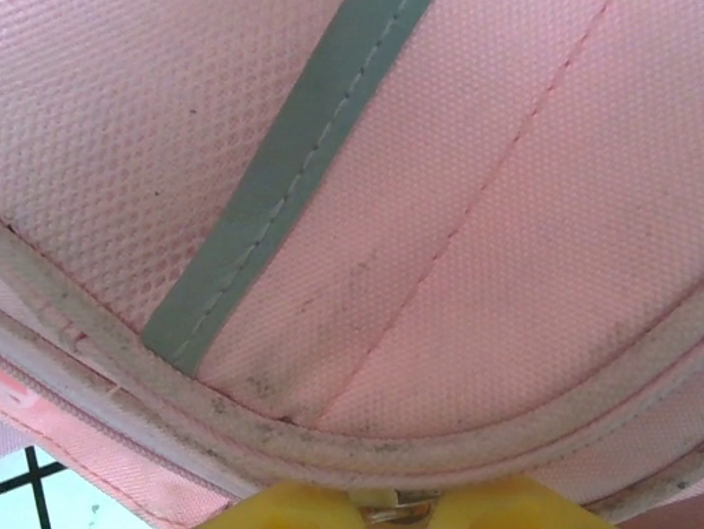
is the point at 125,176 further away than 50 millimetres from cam Yes
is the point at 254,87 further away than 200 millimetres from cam No
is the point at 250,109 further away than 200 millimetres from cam No
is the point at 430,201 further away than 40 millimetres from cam Yes
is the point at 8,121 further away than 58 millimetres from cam Yes
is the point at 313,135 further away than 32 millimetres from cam Yes
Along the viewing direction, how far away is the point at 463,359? 74 millimetres
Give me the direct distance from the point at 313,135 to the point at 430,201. 18 millimetres
